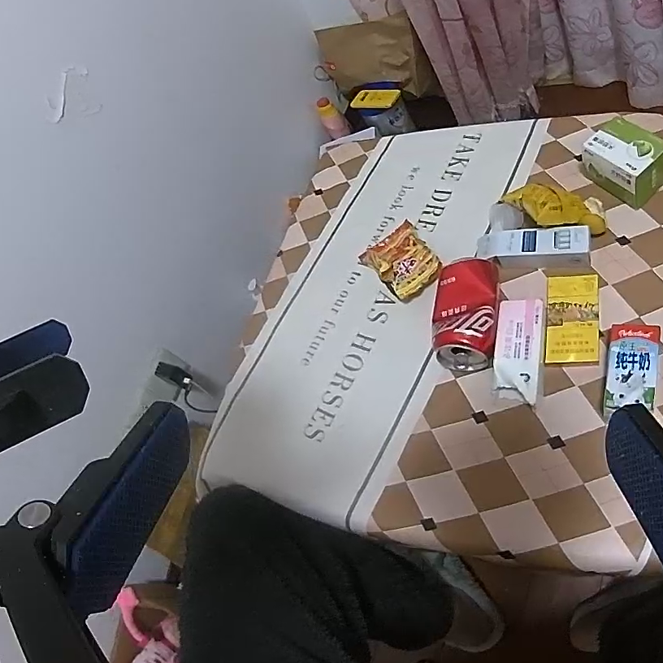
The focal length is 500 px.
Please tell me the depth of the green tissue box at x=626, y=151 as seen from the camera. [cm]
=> 52.3 cm
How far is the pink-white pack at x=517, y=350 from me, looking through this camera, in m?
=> 0.474 m
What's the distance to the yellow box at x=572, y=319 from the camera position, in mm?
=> 493 mm
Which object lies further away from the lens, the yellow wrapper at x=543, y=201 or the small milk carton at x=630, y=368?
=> the yellow wrapper
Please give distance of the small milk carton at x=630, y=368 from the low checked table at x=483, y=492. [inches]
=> 7.2 in
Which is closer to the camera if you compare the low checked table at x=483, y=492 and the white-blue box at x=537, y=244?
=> the low checked table
